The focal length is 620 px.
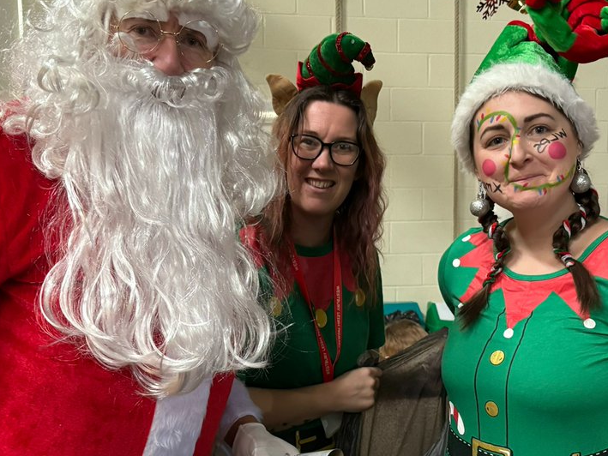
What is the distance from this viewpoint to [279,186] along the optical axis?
4.51 feet

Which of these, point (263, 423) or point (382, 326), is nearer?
point (263, 423)

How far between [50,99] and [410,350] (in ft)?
3.55

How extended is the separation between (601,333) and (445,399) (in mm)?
503

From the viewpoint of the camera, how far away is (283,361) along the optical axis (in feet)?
5.17

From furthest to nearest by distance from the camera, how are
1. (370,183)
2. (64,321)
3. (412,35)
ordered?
1. (412,35)
2. (370,183)
3. (64,321)

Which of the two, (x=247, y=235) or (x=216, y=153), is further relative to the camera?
(x=247, y=235)

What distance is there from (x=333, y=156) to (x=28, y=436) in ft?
3.06

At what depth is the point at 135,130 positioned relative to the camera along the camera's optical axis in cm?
110

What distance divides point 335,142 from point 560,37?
59cm

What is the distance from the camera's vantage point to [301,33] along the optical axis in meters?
3.50

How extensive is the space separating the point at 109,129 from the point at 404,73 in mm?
2774

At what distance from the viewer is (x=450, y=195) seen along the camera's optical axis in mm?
3692

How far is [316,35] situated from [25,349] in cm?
288

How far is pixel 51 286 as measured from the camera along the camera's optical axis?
0.99 m

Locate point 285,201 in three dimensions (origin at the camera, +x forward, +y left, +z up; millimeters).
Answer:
(1609, 48, 68)

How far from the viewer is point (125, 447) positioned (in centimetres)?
106

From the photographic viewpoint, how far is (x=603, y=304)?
46.5 inches

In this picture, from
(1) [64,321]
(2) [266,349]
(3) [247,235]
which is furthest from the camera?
(3) [247,235]

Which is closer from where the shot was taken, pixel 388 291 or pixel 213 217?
pixel 213 217

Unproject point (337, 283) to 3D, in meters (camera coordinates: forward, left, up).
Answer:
(1.64, -0.09, -0.15)

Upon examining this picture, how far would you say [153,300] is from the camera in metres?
1.06

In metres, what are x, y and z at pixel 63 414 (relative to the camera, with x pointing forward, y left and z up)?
(1.00, 0.38, -0.30)
